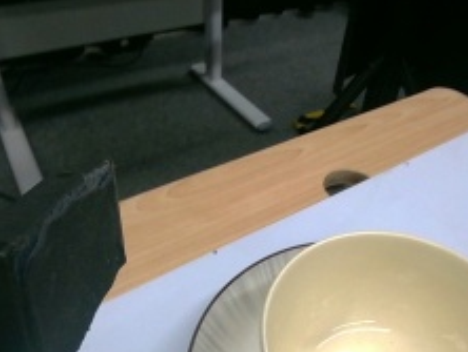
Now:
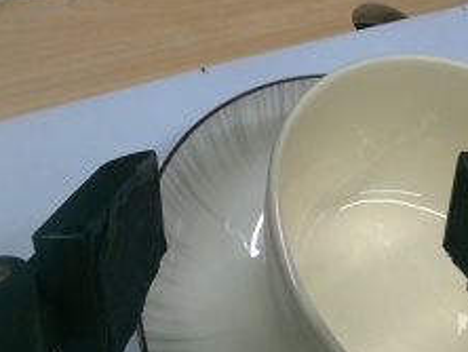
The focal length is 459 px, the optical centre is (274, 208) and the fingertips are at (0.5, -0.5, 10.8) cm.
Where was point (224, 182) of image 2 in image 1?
[239, 335]
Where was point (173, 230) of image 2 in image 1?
out of view
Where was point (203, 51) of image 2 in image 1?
[213, 234]
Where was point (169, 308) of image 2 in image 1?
out of view
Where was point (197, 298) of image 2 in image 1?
out of view
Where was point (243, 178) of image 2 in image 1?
[252, 330]
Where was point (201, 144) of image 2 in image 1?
[219, 310]
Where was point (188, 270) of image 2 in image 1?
out of view
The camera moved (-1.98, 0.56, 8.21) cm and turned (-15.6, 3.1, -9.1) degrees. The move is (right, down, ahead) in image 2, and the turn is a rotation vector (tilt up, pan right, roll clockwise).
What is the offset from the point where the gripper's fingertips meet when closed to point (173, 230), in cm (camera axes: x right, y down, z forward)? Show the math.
Match in image 1: out of view, so can't triangulate
Estimated depth ≈ 15.7 cm
Right of the camera = (x − centre x) × depth / focal length = (173 − 274) × 15.7 / 459 = -3.5 cm
Down from the camera = (y − centre y) × depth / focal length = (230 − 208) × 15.7 / 459 = 0.8 cm
From the fingertips = (right, down, depth) − fingertips = (-3.5, 0.8, 15.7) − (0.5, -0.5, 10.8) = (-4.0, 1.3, 4.9) cm
Between the fingers? no
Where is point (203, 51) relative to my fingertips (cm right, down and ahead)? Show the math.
Match in image 1: (213, 234)
Lens distortion: small
Without the rotation = (213, 234) rotated by (15.6, -3.1, 9.1) degrees = (192, 95)
Shift in y = 95 − 51 = 44 px
Pixels from centre = 95 − 208 = -113 px
Depth = (focal length × move down − pixels from centre × move ahead) / shift = (459 × 0.56 − (-113) × 8.21) / 44 = (257.04 − (-927.73)) / 44 = 1184.77 / 44 = 26.9 cm
Right of the camera = (x − centre x) × depth / focal length = (203 − 274) × 26.9 / 459 = -4.2 cm
Down from the camera = (y − centre y) × depth / focal length = (51 − 208) × 26.9 / 459 = -9.2 cm
From the fingertips = (right, down, depth) − fingertips = (-4.2, -9.2, 26.9) − (0.5, -0.5, 10.8) = (-4.7, -8.7, 16.1) cm
Between the fingers? no
